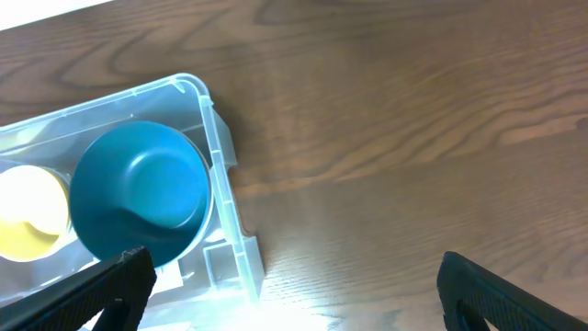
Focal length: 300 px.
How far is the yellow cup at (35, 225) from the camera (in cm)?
38.1
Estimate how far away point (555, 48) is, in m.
0.396
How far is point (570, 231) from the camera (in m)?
0.376
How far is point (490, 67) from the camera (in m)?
0.402
